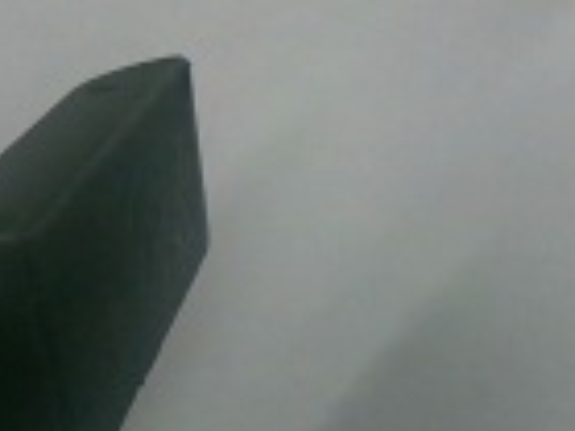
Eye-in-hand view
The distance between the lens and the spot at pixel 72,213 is 7.6 cm.
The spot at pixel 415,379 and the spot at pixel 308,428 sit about 1.6 cm from each other.
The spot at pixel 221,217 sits 14.6 cm from the camera.
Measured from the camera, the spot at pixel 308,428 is 12.3 cm away.
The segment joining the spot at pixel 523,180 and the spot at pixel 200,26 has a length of 6.9 cm.
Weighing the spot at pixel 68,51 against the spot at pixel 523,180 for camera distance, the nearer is the spot at pixel 523,180.
